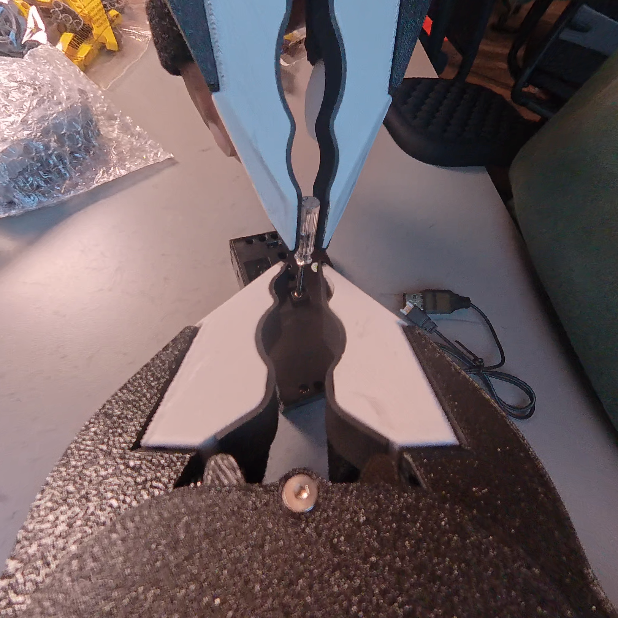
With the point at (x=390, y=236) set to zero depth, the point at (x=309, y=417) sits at -7.1 cm.
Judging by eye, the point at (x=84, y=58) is 27.1 cm from the camera.
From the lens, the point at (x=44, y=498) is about 5.7 cm away.
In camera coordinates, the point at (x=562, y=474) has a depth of 17.7 cm.
